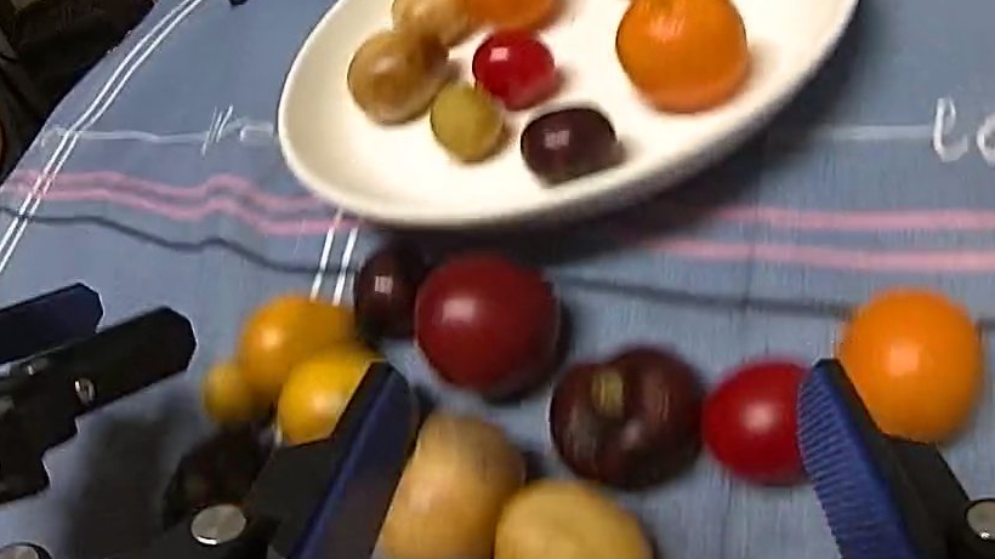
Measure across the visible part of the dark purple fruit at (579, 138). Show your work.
Actual span ≈ 3.1 cm
Opposite edges: (523, 158), (612, 128)
Span in the image = sqrt((612 - 523)^2 + (158 - 128)^2) = 94 px
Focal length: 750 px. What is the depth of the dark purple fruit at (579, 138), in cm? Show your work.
Distance = focal length * actual span / span in the image = 750 * 3.1 / 94 = 24.7 cm
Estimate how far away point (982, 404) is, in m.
0.167
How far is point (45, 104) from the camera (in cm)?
164.7
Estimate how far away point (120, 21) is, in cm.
136.4
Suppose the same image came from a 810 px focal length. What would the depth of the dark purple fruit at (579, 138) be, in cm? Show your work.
Distance = focal length * actual span / span in the image = 810 * 3.1 / 94 = 26.7 cm
